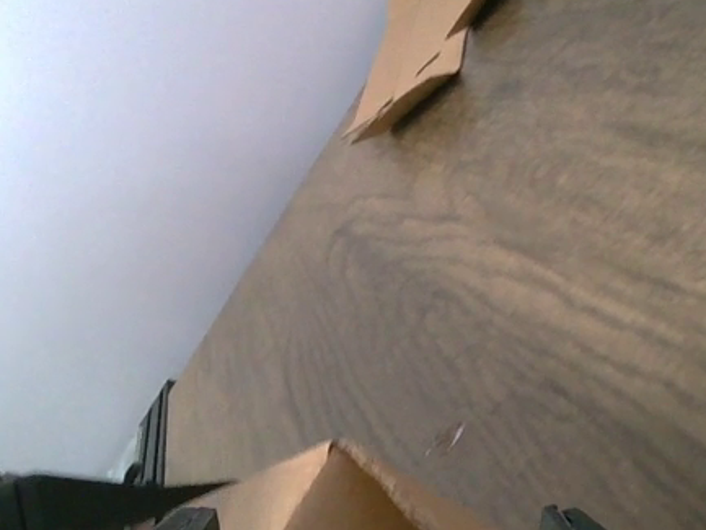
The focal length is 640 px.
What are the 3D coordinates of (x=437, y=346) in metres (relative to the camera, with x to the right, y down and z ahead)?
(0.041, 0.039, 0.305)

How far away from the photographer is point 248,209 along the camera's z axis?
0.773m

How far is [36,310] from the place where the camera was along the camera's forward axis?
746mm

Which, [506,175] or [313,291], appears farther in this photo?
[313,291]

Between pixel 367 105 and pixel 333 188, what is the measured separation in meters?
0.082

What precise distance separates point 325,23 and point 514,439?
0.621 meters

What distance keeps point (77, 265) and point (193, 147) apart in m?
0.191

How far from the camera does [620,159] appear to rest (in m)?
0.262

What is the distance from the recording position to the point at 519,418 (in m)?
0.230

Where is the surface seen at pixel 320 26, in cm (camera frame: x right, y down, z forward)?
(-3.6, -26.8, 74.2)

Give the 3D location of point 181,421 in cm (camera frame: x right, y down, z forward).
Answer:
(-17.3, 15.9, 63.8)

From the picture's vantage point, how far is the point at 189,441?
0.580 m

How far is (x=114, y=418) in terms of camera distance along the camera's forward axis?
80.4 centimetres

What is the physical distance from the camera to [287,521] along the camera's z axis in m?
0.126

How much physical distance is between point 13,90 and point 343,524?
2.291 feet

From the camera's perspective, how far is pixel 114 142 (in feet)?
2.365

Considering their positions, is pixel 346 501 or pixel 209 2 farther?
pixel 209 2

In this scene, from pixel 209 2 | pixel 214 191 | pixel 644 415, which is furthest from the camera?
pixel 214 191

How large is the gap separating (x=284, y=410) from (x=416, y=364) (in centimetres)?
14.6

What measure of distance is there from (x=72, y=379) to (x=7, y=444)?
119 mm

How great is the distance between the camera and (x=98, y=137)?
716mm

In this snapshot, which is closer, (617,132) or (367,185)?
(617,132)

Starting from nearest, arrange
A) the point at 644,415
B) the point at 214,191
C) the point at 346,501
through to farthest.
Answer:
1. the point at 346,501
2. the point at 644,415
3. the point at 214,191
